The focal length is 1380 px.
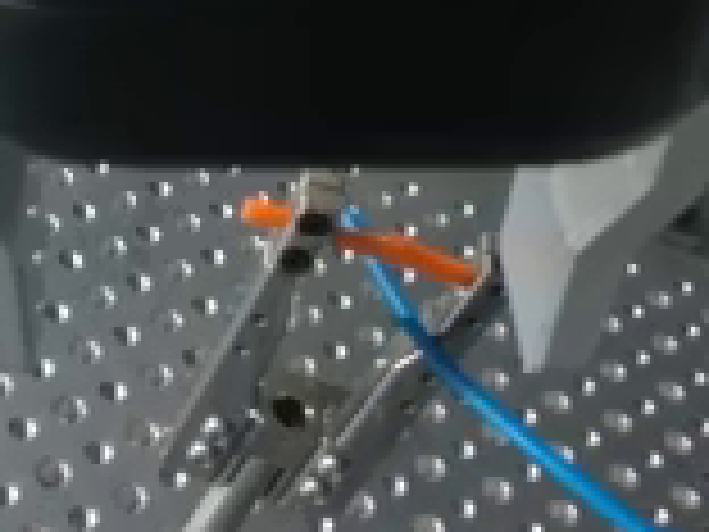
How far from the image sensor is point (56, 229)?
0.381 metres

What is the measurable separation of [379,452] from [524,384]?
0.695 ft

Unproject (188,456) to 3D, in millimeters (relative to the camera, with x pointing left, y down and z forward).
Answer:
(26, 30, 216)

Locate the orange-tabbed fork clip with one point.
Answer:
(302, 411)

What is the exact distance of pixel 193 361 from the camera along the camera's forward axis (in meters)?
0.376

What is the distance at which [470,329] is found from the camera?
19.2 centimetres

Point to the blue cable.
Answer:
[606, 511]

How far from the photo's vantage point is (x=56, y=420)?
339 mm

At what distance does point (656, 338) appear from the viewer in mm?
459

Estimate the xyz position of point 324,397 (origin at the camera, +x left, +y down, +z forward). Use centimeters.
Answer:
(0.5, 2.1, 21.6)

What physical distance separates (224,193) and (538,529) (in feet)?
0.439

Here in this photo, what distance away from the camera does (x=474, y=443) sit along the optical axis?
0.395m

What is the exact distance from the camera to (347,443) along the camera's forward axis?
0.697 ft

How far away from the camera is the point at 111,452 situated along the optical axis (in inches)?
13.43

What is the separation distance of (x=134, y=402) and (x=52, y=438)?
2.6 cm
